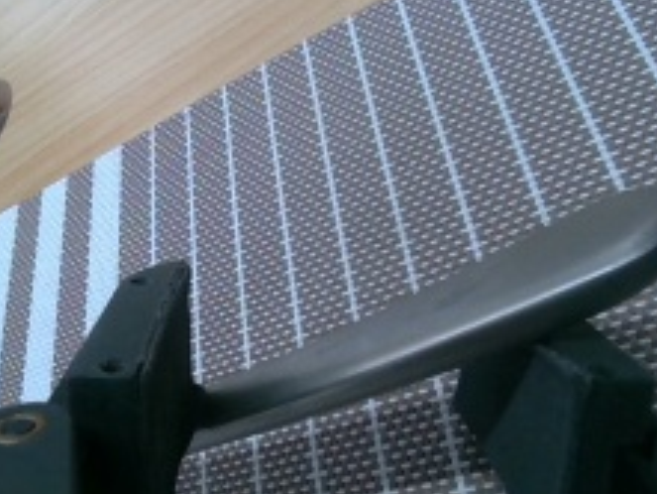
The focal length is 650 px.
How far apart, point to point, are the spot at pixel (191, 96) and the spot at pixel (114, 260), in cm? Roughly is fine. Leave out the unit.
5
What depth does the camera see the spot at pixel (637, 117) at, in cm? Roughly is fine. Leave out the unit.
12
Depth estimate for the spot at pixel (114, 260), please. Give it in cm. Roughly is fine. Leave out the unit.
17
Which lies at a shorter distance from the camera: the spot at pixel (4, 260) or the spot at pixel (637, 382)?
spot at pixel (637, 382)
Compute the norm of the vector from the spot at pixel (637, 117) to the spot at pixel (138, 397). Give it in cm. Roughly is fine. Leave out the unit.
10
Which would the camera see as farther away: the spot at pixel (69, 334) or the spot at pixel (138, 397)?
spot at pixel (69, 334)
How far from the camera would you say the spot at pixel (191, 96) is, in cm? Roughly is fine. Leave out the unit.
18
